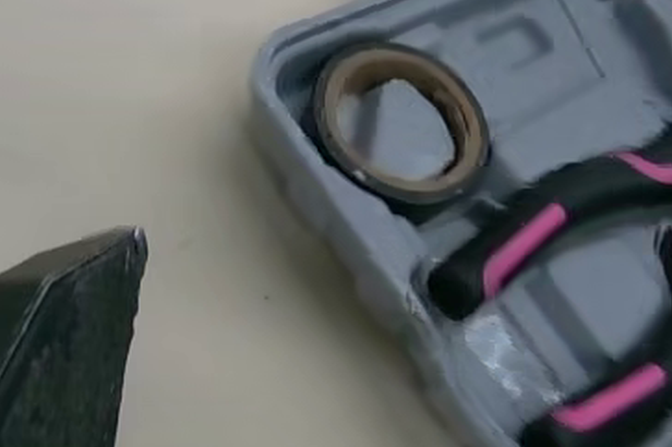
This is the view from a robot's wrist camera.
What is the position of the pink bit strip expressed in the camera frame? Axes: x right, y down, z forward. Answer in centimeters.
4.5, 3.8, 14.9
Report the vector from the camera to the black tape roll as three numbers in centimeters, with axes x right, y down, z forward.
-0.5, -3.7, 17.0
